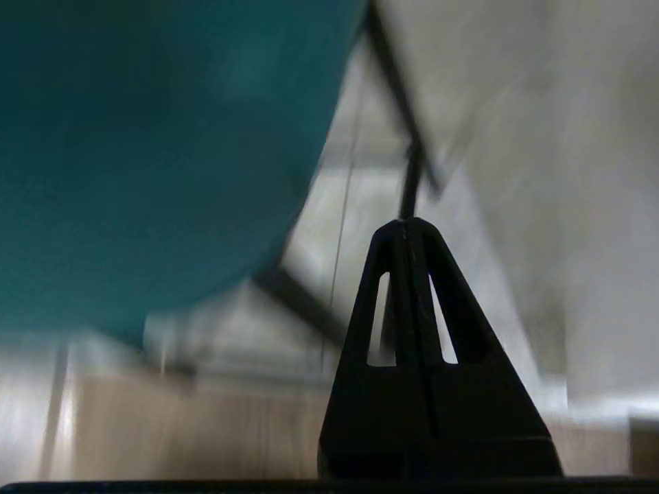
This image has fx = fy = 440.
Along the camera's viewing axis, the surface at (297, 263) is 79.5 centimeters out.
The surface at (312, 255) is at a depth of 78.9 centimeters.
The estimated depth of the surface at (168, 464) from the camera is 72.2 centimeters.
